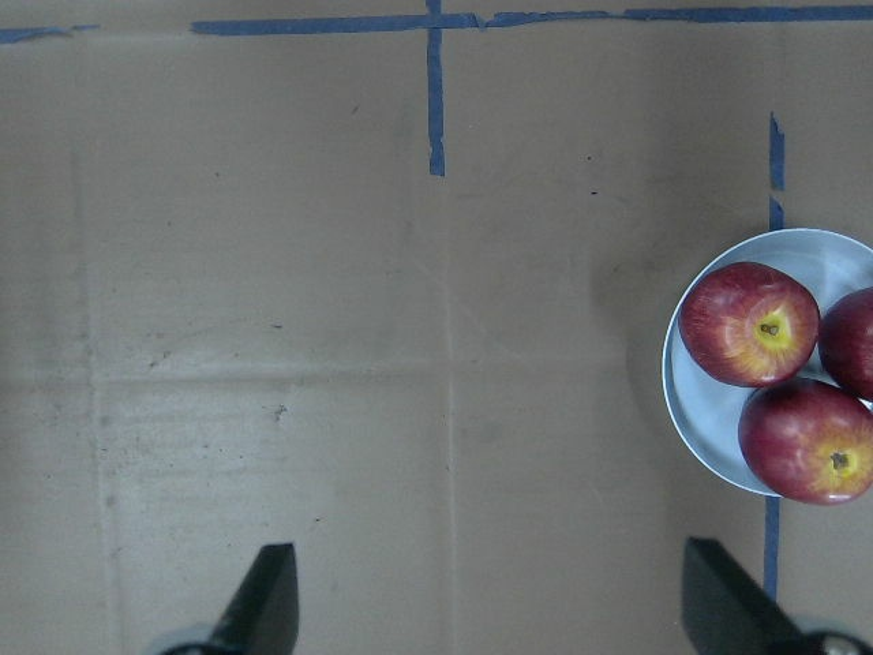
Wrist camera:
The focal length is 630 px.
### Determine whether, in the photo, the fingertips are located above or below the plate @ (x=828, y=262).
In the photo, the fingertips are below the plate @ (x=828, y=262).

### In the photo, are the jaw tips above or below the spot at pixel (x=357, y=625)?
In the photo, the jaw tips are above the spot at pixel (x=357, y=625).

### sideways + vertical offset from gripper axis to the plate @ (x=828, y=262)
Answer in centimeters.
The gripper should go 25.3 cm right and 7.5 cm up.

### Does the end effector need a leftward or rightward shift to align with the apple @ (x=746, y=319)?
right

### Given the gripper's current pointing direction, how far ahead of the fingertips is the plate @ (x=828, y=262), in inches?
That'd be 11.2 in.

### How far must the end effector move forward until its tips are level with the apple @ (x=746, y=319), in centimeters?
22.4 cm more.

